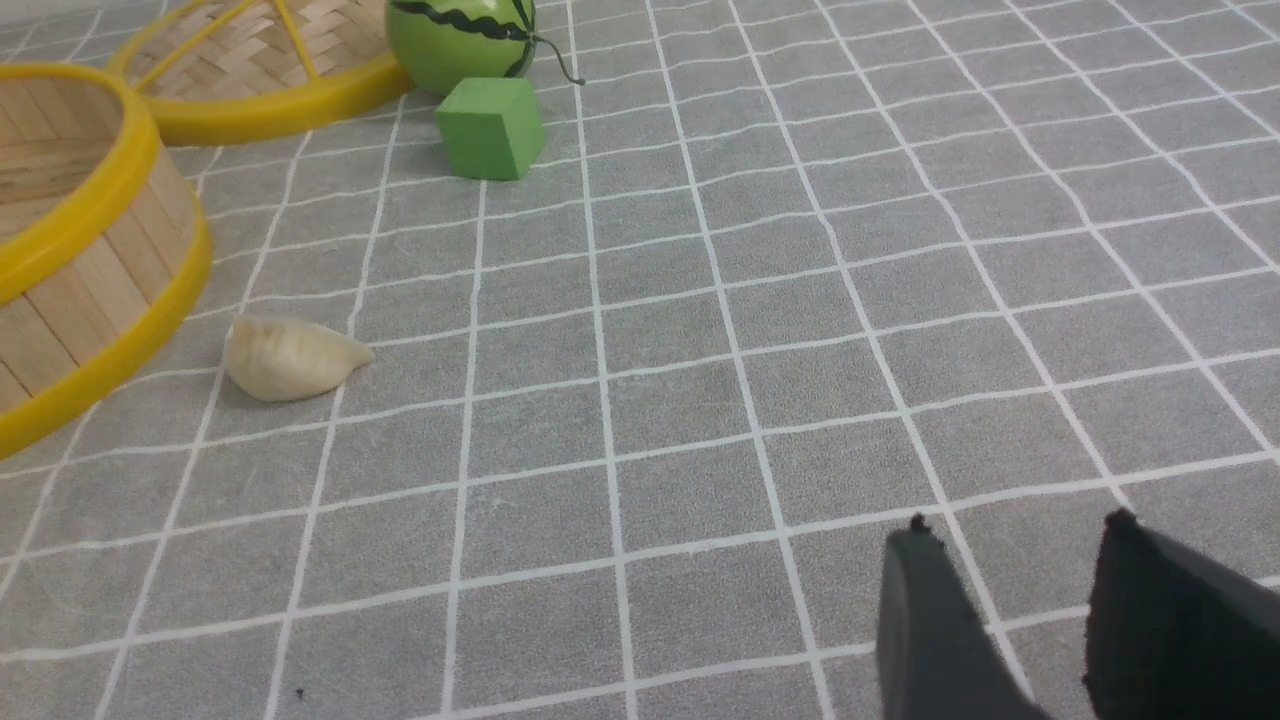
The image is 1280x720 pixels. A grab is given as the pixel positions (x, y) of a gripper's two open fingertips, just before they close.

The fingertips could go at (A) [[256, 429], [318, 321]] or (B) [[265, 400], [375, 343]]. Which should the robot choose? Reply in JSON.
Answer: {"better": "A", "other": "slips"}

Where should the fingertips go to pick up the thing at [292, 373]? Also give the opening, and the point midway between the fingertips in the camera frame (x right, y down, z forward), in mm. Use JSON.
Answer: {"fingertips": [[235, 431], [334, 321]], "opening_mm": 60, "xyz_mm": [-137, -1, 335]}

